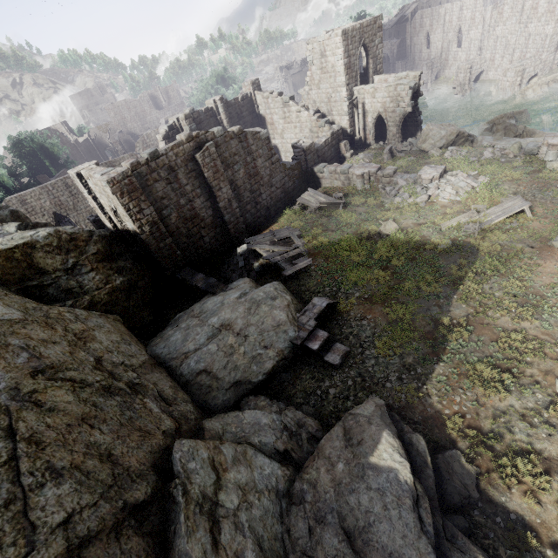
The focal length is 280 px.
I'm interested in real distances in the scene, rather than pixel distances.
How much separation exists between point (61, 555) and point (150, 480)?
6.11ft

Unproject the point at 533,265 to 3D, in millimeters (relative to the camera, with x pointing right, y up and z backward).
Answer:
(10013, 532, -10992)

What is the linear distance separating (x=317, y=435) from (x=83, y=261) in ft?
39.4

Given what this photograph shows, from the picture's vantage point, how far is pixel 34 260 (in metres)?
11.3

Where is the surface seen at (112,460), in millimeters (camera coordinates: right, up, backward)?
(-3437, -3762, -5773)

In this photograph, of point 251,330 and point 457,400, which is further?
point 251,330

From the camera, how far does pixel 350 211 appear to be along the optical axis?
62.3ft

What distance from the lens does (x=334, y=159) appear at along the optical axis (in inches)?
1027

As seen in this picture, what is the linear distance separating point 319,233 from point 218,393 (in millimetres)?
11661

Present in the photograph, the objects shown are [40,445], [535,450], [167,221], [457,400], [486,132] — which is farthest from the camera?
[486,132]

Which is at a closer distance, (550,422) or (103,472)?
(103,472)

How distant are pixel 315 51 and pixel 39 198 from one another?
3258cm

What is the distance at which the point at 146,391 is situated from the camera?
843cm

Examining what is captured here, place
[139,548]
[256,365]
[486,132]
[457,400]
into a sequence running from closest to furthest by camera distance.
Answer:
[139,548] < [457,400] < [256,365] < [486,132]

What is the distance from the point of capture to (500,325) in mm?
9602

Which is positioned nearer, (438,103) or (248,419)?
(248,419)

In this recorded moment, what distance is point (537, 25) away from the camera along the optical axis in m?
33.8

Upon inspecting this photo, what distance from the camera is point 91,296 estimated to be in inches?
464

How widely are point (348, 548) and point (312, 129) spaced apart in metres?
28.8

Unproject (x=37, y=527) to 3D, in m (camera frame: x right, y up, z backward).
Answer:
(-3.63, -3.73, -4.18)

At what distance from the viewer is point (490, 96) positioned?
38312mm

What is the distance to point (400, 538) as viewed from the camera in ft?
17.4

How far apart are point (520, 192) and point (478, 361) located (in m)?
11.6
